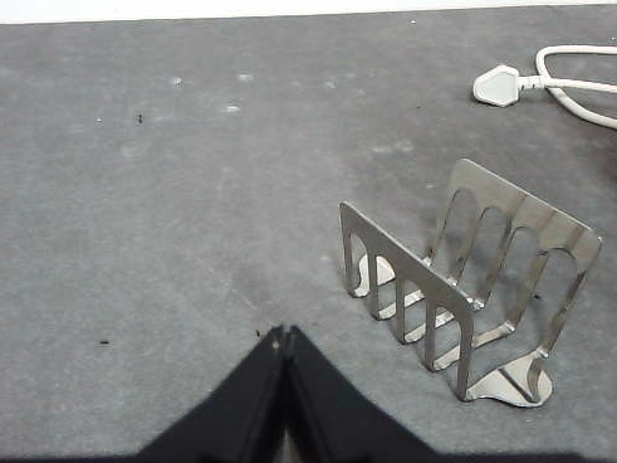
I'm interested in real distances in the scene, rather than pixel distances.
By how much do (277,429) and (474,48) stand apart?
0.588 metres

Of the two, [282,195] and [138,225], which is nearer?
[138,225]

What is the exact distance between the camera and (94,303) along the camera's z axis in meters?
0.287

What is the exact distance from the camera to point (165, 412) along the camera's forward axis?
0.237m

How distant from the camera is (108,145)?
42.1cm

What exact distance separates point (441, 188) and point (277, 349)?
0.965ft

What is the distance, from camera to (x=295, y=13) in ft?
2.315

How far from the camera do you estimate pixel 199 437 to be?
3.28 inches

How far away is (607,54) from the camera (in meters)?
0.612

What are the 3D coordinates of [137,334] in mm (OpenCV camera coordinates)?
(-82, 49, 271)

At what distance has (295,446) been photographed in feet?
0.362

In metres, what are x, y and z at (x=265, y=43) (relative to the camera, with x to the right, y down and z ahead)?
(-0.046, -0.203, 0.616)

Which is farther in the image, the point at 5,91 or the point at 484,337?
the point at 5,91

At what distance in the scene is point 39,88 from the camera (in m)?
0.502

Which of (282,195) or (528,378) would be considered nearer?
(528,378)

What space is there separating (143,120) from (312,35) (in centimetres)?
26.3

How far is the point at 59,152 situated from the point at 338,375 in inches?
14.42
